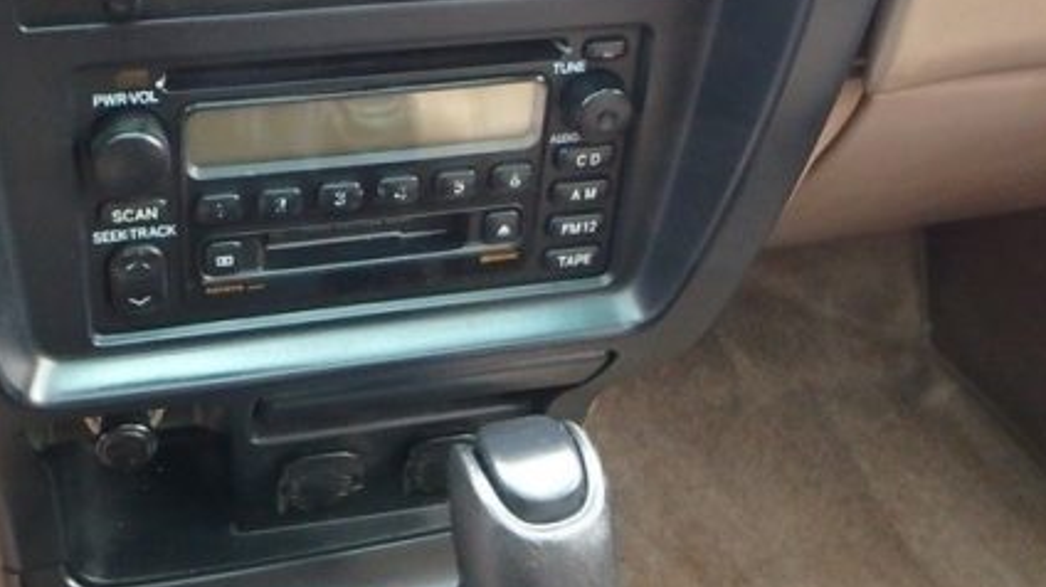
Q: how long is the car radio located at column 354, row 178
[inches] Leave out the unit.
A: 8.0
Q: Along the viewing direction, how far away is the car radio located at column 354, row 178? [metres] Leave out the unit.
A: 0.746
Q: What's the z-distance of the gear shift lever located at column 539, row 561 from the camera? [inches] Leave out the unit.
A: 27.7
